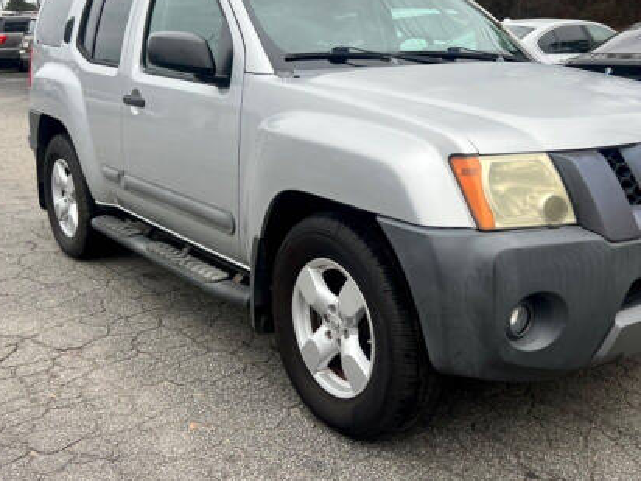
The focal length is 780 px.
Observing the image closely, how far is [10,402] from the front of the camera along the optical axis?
11.4 feet

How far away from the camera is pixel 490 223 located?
7.86 ft

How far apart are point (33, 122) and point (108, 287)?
1486mm

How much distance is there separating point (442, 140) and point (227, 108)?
1.23 metres

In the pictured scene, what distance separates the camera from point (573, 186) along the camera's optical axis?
2454mm

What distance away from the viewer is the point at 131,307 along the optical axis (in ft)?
14.8

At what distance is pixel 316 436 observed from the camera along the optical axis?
3085 mm

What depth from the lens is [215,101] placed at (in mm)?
3472

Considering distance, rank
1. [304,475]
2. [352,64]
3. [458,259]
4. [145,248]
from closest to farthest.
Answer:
[458,259] < [304,475] < [352,64] < [145,248]

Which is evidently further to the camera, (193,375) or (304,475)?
(193,375)

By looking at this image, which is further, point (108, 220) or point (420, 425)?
point (108, 220)

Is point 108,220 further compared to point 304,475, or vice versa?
point 108,220

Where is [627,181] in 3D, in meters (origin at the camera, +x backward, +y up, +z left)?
(-2.61, 0.20, -1.05)

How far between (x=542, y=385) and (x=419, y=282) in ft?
4.13

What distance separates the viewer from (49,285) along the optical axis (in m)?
4.95

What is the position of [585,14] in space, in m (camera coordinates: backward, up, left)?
(-28.42, 8.45, -9.93)

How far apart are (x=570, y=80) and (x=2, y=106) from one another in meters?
14.7

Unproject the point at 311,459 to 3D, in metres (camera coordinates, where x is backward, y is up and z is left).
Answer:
(-2.93, -0.80, 0.03)

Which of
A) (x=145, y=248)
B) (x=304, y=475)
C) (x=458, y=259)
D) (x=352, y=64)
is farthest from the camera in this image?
(x=145, y=248)

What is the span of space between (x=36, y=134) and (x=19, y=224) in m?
1.16

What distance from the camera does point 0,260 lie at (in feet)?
18.0

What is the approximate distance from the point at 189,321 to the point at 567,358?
2.33 m

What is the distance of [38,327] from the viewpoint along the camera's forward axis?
14.0ft
